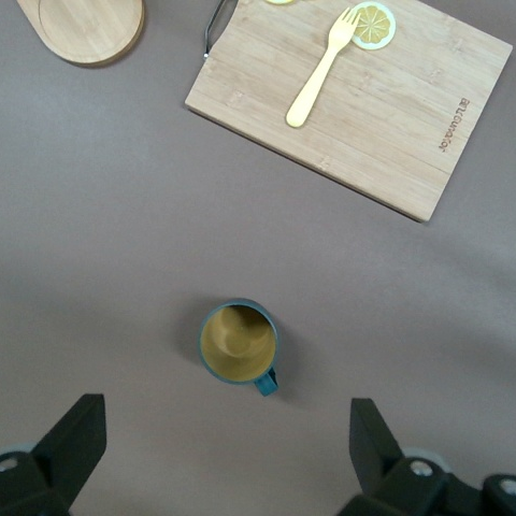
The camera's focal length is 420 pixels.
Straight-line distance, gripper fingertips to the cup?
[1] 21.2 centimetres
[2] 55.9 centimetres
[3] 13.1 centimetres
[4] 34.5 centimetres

[4] 34.5 centimetres

